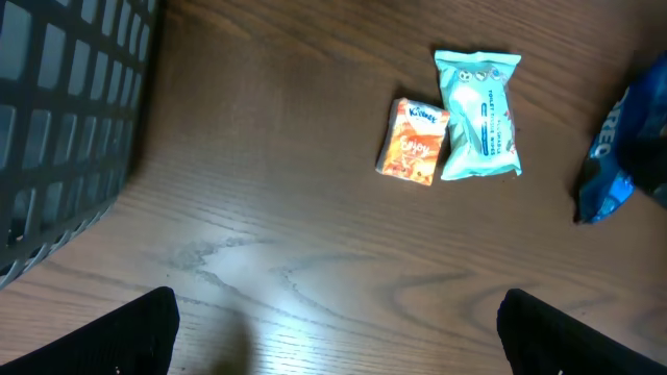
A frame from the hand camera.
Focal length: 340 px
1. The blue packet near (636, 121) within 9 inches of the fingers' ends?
No
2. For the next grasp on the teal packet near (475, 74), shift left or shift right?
The teal packet near (475, 74)? right.
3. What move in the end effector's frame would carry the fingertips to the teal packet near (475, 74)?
It's 5.1 inches right, 1.2 inches up and 10.0 inches forward in the gripper's frame.
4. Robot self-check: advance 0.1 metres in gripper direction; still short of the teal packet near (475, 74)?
Yes
